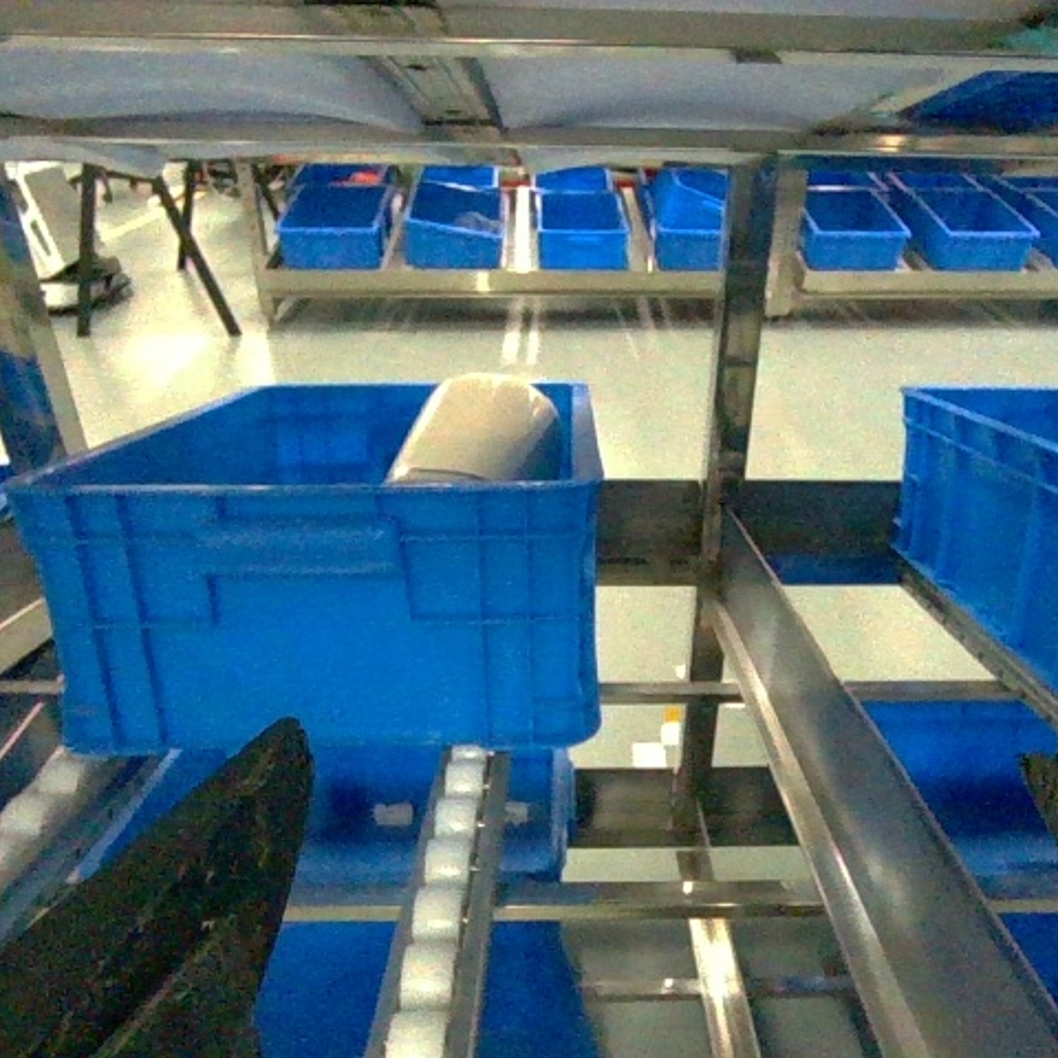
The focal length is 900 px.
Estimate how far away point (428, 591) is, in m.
0.488
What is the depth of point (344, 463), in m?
0.887
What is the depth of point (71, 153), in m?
0.671
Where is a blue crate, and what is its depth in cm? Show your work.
Location: (325, 574)
Opposite edges: (37, 573), (595, 564)
Size in pixels = sqrt((595 - 37)**2 + (573 - 564)**2) = 558 px
Actual size ~ 30.0 cm
Distance from the camera = focal length * actual size / size in pixels = 900 * 30.0 / 558 = 48.4 cm
